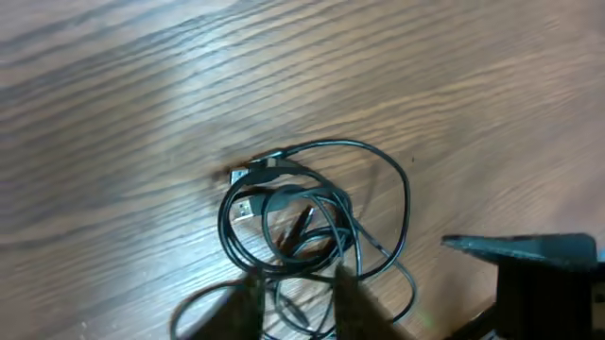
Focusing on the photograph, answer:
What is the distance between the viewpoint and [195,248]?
0.242 m

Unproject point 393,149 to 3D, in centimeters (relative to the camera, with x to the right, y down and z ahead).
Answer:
(8.8, -2.0, 30.0)

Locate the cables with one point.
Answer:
(312, 212)

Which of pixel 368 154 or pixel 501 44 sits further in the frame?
pixel 501 44

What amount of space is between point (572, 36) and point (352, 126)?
322mm

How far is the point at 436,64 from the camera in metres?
0.292

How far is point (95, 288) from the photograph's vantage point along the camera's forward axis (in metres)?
0.218

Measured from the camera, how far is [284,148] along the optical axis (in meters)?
0.250

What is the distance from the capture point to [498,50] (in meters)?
0.322

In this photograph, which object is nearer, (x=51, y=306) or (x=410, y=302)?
(x=51, y=306)

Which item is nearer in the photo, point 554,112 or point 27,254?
point 27,254

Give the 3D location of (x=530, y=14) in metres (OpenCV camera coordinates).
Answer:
(0.244, -0.168, 0.327)

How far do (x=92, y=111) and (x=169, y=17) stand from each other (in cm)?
7.6

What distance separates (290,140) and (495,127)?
258mm

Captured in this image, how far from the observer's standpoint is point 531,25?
1.091 feet

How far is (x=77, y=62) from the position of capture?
0.178 m

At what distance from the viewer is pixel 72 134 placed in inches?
7.37

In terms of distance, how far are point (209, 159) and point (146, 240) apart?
0.075 meters
